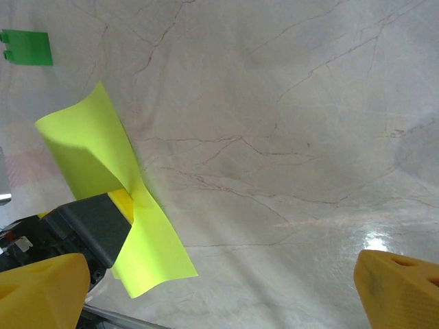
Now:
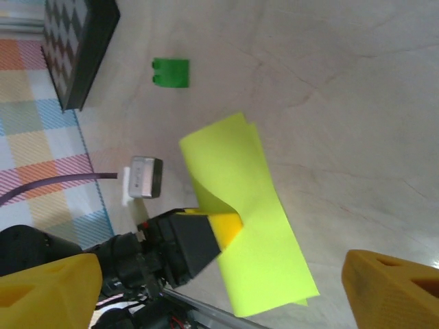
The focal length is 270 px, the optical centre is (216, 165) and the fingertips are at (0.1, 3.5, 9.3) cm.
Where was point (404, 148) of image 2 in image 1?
[235, 101]
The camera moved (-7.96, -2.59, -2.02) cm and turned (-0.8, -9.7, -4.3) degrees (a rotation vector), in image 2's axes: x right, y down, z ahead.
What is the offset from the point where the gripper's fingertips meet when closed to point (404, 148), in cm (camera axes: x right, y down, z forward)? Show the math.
Match in image 1: (235, 101)
Lens distortion: small
With the camera's turn undone = (235, 101) rotated by (0.8, 9.7, 4.3) degrees = (287, 99)
Parallax in x = 287 - 404 = -117 px
Pixels from centre = 287 - 216 = 71 px
Depth = (focal length * move right - pixels from centre * move ahead) / parallax = (270 * (-7.96) - 71 * (-2.02)) / (-117) = (-2149.2 - (-143.42)) / (-117) = -2005.78 / (-117) = 17.1 cm
Right of the camera = (x - centre x) * depth / focal length = (404 - 216) * 17.1 / 270 = 11.9 cm
Down from the camera = (y - centre y) * depth / focal length = (148 - 165) * 17.1 / 270 = -1.1 cm
From the fingertips = (right, down, depth) - fingertips = (11.9, -1.1, 17.1) - (0.1, 3.5, 9.3) = (11.8, -4.6, 7.8) cm
Is that point where the fingertips would close? no
